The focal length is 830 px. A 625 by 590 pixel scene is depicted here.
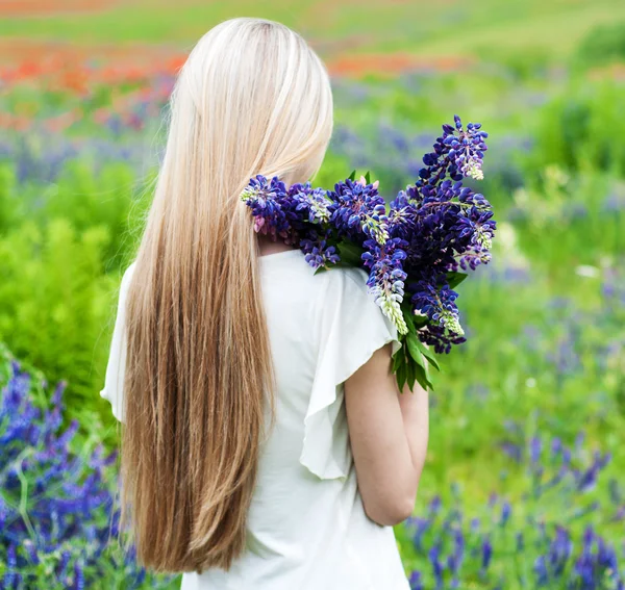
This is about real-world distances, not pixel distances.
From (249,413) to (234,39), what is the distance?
720 mm

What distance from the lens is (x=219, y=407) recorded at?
5.19 feet

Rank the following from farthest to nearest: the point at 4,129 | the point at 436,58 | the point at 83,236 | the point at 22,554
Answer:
the point at 436,58
the point at 4,129
the point at 83,236
the point at 22,554

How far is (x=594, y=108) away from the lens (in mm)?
6797

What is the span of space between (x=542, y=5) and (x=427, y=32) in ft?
8.04

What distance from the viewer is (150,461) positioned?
5.65 ft

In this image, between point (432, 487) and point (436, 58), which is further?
point (436, 58)

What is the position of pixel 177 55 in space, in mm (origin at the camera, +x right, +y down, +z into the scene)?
(-1680, -2984, 10367)

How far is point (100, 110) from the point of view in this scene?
8.68 meters

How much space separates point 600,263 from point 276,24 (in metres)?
3.92

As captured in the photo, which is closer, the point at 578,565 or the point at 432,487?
the point at 578,565

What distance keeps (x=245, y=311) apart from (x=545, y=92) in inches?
426

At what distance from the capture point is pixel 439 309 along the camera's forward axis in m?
1.41

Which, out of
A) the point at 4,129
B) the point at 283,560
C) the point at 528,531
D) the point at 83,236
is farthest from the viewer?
the point at 4,129

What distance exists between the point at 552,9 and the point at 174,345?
16981mm

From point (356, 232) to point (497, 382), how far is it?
9.47 feet

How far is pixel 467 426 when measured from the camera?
3857 millimetres

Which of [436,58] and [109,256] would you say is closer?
[109,256]

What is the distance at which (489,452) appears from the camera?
12.3 ft

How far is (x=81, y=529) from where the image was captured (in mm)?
2412

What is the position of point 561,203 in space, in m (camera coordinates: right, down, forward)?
(1.73, -0.63, 5.76)

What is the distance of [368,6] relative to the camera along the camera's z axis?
17.7m

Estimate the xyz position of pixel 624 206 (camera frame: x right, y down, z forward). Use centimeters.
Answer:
(215, -61, 573)
